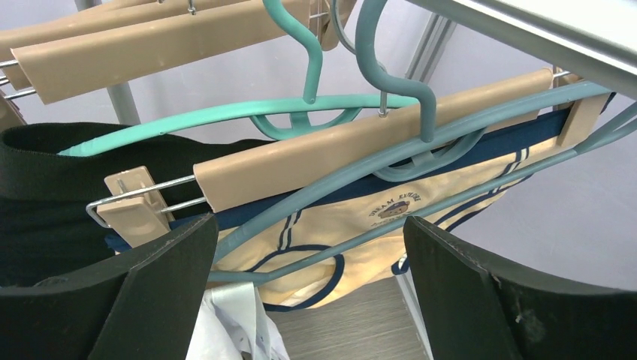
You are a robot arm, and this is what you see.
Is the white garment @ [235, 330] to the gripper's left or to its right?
left

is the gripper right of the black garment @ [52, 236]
yes

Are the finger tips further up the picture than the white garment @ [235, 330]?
yes

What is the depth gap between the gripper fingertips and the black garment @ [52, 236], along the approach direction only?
approximately 1.0 cm

